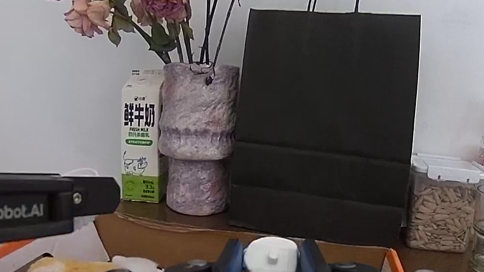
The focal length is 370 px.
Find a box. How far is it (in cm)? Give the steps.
Pixel: (143, 174)
Endpoints: (144, 70), (144, 201)
Span in the image = 201 - 70 = 131 px
Real span ≈ 23.0 cm
Distance from the camera = focal length × real span / span in the image = 370 × 23.0 / 131 = 65.0 cm
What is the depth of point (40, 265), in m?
0.234
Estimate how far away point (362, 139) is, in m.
0.480
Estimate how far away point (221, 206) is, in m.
0.601
